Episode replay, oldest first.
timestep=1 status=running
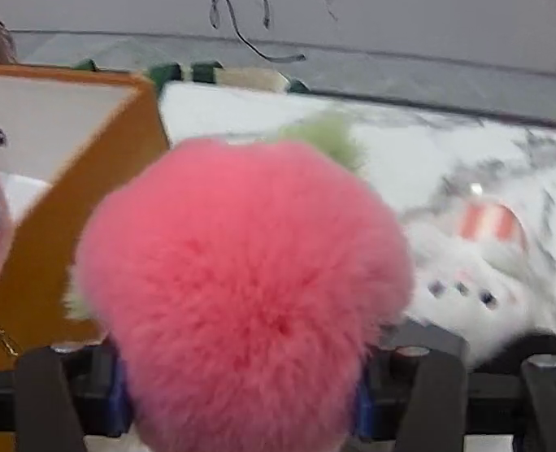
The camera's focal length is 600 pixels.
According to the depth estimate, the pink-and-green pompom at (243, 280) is 4 in from the camera.
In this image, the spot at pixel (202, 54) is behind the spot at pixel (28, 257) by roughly 47 in.
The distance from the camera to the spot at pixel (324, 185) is 4 in.
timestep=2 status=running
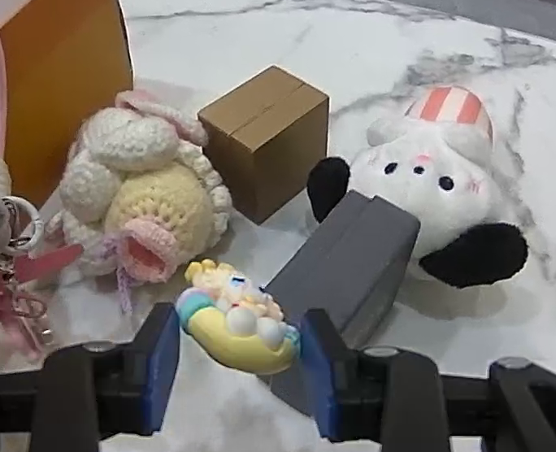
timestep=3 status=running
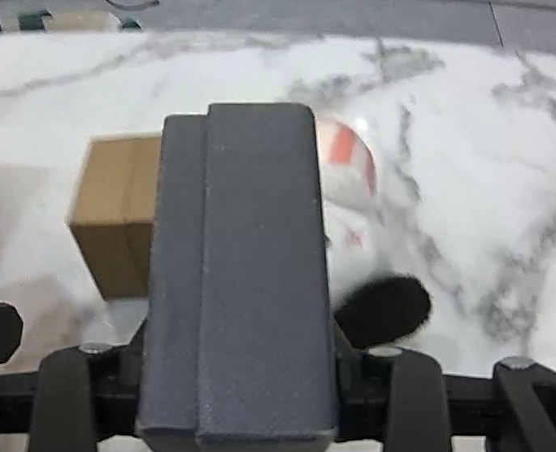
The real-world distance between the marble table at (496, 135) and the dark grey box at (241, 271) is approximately 12 in.
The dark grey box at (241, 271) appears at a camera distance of 4 in.
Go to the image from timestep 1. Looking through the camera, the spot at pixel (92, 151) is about 13 in away.
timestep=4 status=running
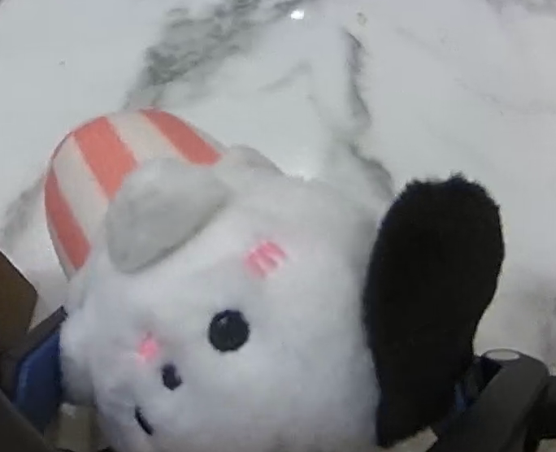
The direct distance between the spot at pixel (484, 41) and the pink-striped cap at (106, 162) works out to 7 in.
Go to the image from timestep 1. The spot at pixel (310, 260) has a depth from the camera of 4 in.
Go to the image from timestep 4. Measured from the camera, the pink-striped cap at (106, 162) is 5 in away.
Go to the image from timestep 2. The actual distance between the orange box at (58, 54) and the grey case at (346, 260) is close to 8 in.
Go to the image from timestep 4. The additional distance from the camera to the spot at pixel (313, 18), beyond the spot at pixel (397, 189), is 2 in.
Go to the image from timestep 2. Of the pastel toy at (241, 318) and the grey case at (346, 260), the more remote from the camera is the grey case.
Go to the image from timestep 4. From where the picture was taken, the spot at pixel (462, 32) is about 9 in away.
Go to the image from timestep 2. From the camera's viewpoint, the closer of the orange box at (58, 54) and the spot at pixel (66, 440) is the spot at pixel (66, 440).
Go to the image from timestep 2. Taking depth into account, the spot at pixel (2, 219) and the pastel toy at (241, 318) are 4 in apart.
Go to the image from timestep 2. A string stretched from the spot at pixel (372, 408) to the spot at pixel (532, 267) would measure 10 in.
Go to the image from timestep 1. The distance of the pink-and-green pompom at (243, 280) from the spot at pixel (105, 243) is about 1 in.
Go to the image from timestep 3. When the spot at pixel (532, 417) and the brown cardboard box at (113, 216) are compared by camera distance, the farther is the brown cardboard box at (113, 216).
